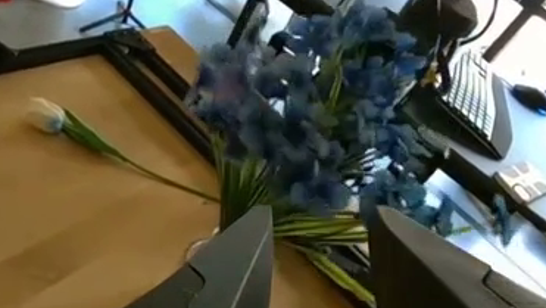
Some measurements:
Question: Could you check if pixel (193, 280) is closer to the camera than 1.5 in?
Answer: nope

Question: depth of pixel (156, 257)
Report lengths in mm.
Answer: Maybe 543 mm.

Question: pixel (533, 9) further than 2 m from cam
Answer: yep

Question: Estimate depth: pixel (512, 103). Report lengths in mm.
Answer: Looks like 1290 mm.

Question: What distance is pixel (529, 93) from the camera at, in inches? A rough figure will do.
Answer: That's 54 in.

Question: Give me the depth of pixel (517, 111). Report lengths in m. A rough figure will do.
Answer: Roughly 1.27 m.

